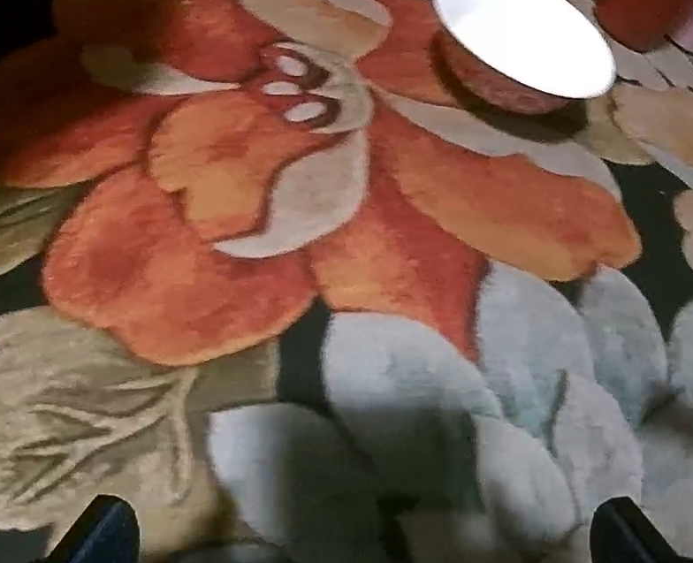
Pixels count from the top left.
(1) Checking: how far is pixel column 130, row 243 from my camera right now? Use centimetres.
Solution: 23.0 cm
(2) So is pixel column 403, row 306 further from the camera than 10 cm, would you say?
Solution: Yes
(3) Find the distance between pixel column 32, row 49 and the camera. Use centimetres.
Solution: 26.7 cm
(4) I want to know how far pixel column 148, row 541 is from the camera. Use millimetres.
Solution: 181 mm
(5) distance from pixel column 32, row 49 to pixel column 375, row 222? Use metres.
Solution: 0.233 m
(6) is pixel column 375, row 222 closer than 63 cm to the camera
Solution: Yes
